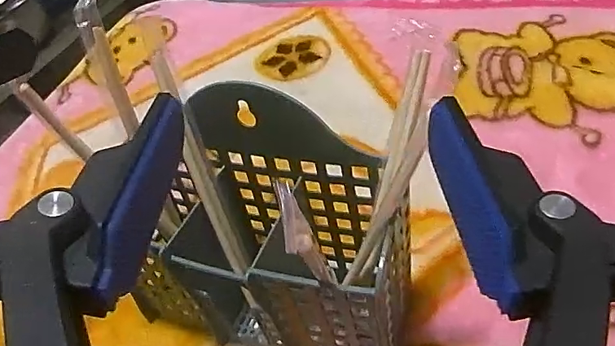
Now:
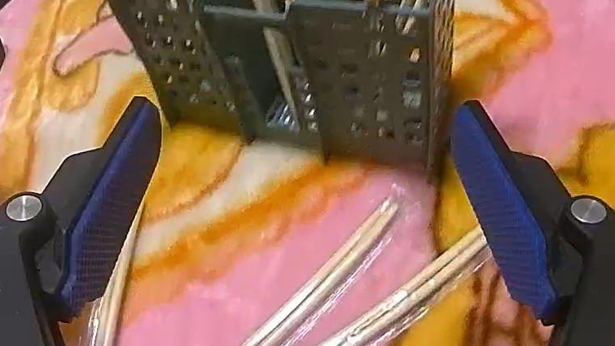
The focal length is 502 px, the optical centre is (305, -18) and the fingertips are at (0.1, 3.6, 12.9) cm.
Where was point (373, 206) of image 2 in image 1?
out of view
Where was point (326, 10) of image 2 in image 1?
[282, 281]
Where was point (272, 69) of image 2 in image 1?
[239, 294]
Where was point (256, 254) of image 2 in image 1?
out of view
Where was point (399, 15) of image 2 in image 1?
[348, 291]
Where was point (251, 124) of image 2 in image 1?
[222, 332]
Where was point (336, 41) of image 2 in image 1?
[293, 298]
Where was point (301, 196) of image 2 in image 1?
out of view
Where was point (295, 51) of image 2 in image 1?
[257, 299]
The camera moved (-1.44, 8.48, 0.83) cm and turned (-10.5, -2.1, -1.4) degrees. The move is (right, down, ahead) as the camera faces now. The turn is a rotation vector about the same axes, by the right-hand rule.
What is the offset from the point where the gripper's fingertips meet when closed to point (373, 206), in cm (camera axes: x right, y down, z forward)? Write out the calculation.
Match in image 1: out of view, so can't triangulate
Estimated depth ~ 23.7 cm
Right of the camera ~ 3.5 cm
Down from the camera ~ 11.5 cm
From the fingertips = (right, down, depth) - fingertips = (3.5, 11.5, 23.7) - (0.1, 3.6, 12.9) = (3.4, 7.9, 10.8) cm
Between the fingers? no
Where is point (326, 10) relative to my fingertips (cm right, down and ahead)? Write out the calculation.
Match in image 1: (282, 281)
Lens distortion: too large to triangulate
Estimated depth ~ 20.9 cm
Right of the camera = (x - centre x) * depth / focal length = (326 - 305) * 20.9 / 502 = 0.9 cm
Down from the camera = (y - centre y) * depth / focal length = (10 - (-18)) * 20.9 / 502 = 1.2 cm
From the fingertips = (right, down, depth) - fingertips = (0.9, 1.2, 20.9) - (0.1, 3.6, 12.9) = (0.8, -2.4, 8.0) cm
Between the fingers? no
